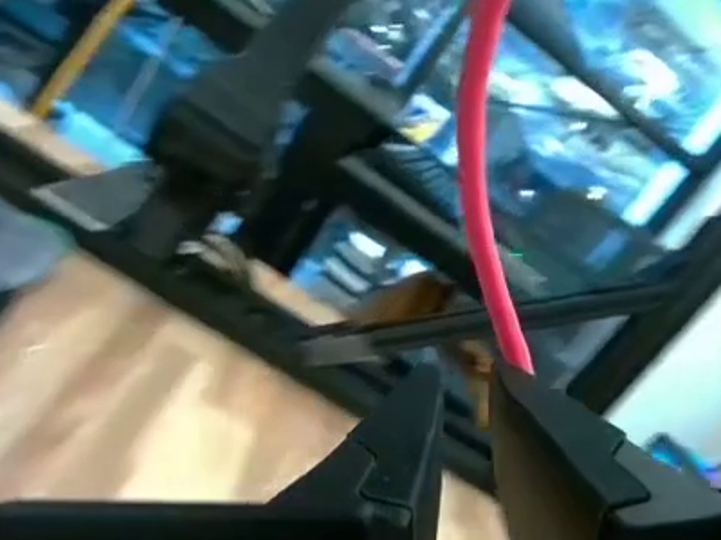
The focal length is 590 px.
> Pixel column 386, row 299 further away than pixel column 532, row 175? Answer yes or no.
no
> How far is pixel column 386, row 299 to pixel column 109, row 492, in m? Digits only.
1.04
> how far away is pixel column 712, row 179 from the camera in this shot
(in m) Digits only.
2.97
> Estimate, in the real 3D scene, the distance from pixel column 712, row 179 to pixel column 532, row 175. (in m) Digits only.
0.94
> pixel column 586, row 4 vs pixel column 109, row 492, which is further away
pixel column 586, row 4
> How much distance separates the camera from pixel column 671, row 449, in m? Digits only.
2.50
